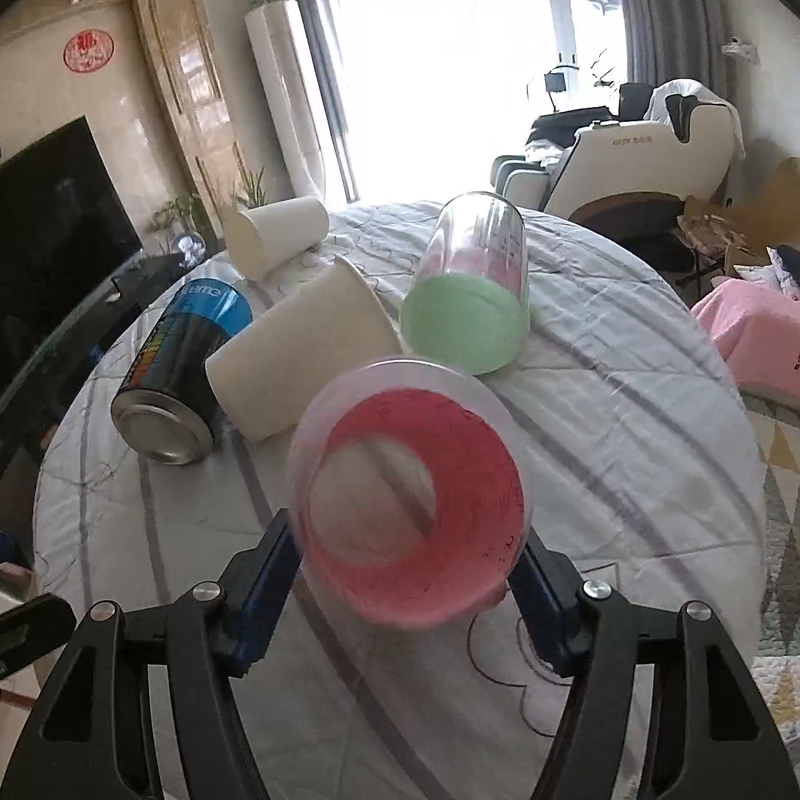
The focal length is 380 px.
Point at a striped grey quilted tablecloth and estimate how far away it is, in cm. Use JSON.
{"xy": [621, 431], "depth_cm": 16.5}
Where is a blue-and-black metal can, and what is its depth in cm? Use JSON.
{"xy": [177, 376], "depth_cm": 16.9}
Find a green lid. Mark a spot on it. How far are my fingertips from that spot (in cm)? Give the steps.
Where the fingertips would meet: pixel (402, 526), depth ≈ 12.9 cm
Green lid: pixel (471, 295), depth ≈ 16.7 cm
Ahead = object depth - fingertip depth = 16.7 - 12.9 = 3.8 cm
Right of the fingertips ≈ 3.2 cm
Down from the fingertips ≈ -9.5 cm
Distance = √(ahead² + right² + down²) = √(3.8² + 3.2² + (-9.5)²) = 10.7 cm
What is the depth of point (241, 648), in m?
0.061
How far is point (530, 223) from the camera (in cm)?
32.1
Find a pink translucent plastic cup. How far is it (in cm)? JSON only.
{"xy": [409, 502], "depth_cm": 16.1}
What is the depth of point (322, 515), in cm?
16.1
